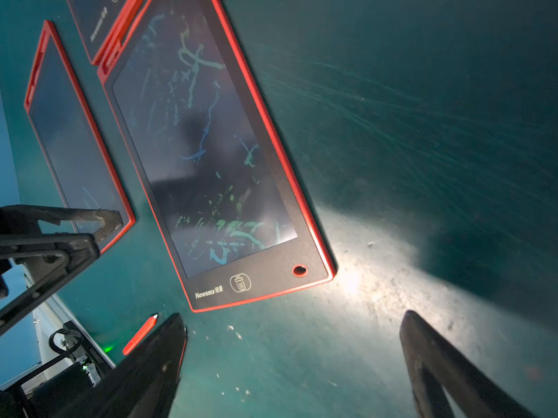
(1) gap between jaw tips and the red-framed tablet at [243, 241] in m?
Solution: approximately 0.082 m
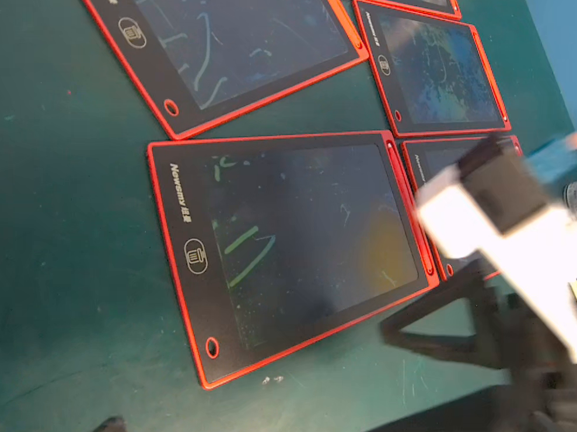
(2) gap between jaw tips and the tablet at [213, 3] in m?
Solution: approximately 0.286 m
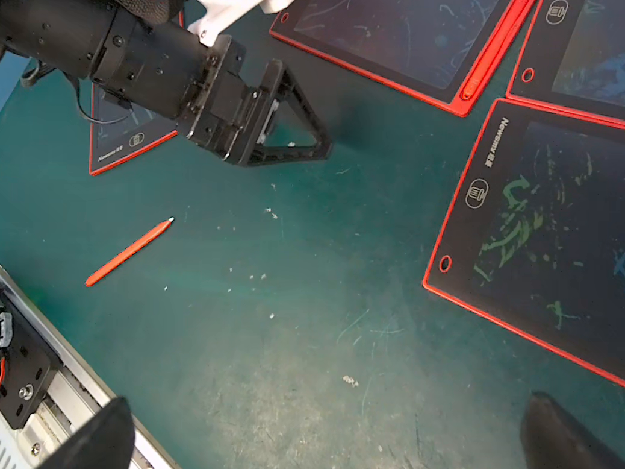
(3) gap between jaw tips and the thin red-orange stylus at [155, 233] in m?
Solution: approximately 0.355 m
